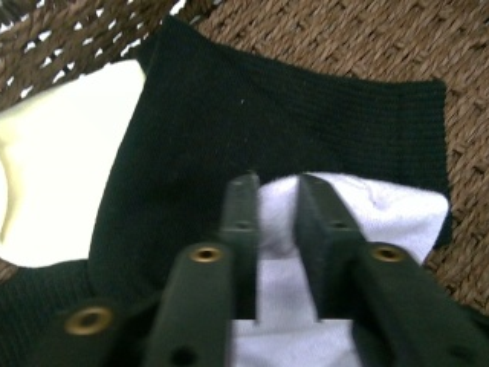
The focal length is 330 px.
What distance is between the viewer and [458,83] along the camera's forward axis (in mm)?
157

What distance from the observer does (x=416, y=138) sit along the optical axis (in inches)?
5.58

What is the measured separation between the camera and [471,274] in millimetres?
139

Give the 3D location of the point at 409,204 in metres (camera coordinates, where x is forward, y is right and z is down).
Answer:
(0.101, 0.050, 0.006)

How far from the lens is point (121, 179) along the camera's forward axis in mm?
114

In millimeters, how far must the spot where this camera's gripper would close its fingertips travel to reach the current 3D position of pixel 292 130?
28

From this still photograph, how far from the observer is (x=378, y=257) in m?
0.069

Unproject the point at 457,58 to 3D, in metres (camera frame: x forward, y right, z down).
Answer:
(0.160, 0.103, -0.060)

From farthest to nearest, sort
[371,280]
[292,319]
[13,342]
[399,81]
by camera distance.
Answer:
[399,81]
[13,342]
[292,319]
[371,280]

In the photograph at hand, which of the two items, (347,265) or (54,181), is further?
(54,181)

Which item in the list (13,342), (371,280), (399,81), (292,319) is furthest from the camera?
(399,81)

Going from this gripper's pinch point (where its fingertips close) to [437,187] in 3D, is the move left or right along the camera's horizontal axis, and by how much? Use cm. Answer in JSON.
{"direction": "right", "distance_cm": 7.3}

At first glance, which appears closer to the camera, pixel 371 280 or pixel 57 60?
pixel 371 280

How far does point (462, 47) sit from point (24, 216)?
0.214m

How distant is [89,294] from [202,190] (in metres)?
0.058

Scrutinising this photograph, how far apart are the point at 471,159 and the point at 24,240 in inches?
7.73

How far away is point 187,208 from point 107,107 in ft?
0.211

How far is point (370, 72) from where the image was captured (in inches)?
6.38

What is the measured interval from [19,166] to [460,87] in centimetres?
20.0

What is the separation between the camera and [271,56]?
167mm

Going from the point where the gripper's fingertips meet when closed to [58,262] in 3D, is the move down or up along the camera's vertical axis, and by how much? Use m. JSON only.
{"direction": "down", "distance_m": 0.025}

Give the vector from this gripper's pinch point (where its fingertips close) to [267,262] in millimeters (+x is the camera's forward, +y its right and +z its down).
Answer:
(-18, -2, 15)

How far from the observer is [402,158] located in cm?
14.1

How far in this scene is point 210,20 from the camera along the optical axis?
0.174 m

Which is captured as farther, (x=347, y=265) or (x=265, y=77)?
(x=265, y=77)

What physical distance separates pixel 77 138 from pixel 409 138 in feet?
0.464

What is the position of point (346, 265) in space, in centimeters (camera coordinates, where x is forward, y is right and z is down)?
(7.4, 2.3, 1.8)
